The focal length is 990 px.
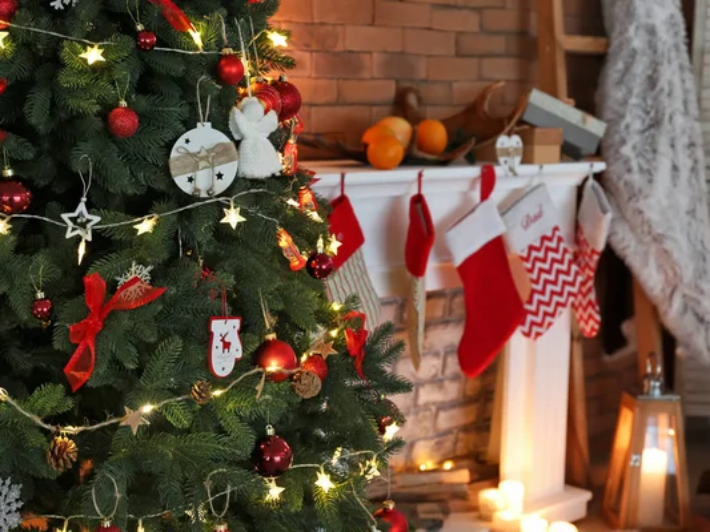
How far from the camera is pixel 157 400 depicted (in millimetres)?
1388

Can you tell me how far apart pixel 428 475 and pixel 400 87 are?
3.55 ft

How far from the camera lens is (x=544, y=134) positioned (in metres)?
2.60

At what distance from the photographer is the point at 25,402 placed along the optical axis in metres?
1.36

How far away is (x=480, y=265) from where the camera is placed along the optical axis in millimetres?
2503

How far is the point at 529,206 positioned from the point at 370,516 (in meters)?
1.19

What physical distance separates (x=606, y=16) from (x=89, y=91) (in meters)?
2.03

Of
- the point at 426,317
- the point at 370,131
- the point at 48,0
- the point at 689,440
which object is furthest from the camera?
the point at 689,440

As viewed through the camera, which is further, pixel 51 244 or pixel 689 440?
pixel 689 440

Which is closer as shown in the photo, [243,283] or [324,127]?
[243,283]

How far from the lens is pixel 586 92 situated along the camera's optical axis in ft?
10.4

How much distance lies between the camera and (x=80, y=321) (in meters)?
1.35

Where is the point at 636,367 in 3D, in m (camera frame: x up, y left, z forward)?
(-0.37, -1.01, 3.55)

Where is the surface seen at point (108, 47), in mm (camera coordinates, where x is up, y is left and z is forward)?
(299, 337, 1356)

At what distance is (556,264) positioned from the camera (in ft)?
8.70

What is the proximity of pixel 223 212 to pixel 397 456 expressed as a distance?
1.53 metres

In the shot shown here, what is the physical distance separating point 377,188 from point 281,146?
715mm

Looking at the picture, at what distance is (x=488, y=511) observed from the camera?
2.73 metres

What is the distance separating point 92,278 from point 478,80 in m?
1.80

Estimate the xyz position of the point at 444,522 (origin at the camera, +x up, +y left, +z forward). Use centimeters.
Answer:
(-70, -24, 269)

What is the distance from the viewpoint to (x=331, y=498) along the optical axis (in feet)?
5.11

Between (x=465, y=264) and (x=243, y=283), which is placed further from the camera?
(x=465, y=264)

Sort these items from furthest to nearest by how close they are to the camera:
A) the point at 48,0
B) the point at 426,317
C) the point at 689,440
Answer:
the point at 689,440 → the point at 426,317 → the point at 48,0
